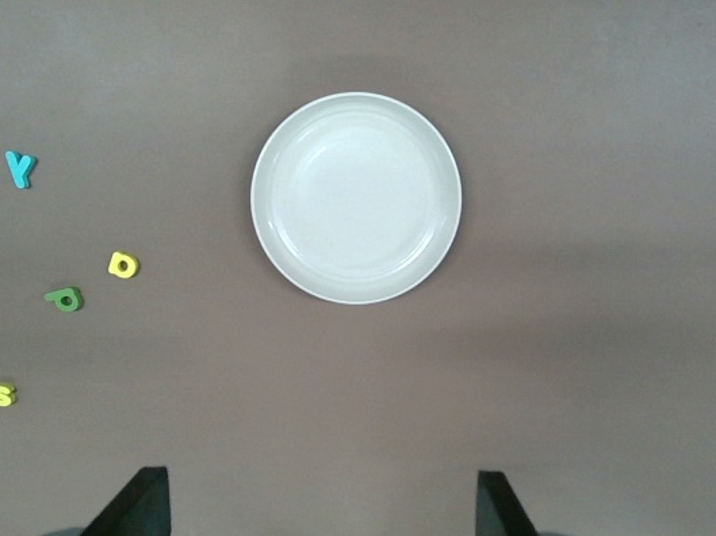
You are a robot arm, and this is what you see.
please estimate depth for the spot at pixel column 689, row 244
[A] 530 mm [B] 2288 mm [C] 1405 mm [D] 863 mm
A
How far is the spot at pixel column 359, row 45 from the spot at pixel column 284, row 133?
[A] 105 mm [B] 70 mm [C] 47 mm
A
What is the direct line distance between the spot at pixel column 700, row 247 and the spot at pixel column 529, row 242?
[A] 101 mm [B] 177 mm
B
Guess how far the spot at pixel column 700, row 247 is from the lens.
[A] 354 mm [B] 531 mm
B
Which one is deeper in the image, the spot at pixel column 284, row 133 or the spot at pixel column 46, row 437?
[A] the spot at pixel column 284, row 133 [B] the spot at pixel column 46, row 437
B
From where this photo was taken, how far away is the spot at pixel column 562, row 201?
[A] 1029 mm [B] 520 mm [C] 263 mm
B
Does the spot at pixel column 359, row 45 sit beyond the 200 mm mark from the camera?
[A] Yes [B] No
A
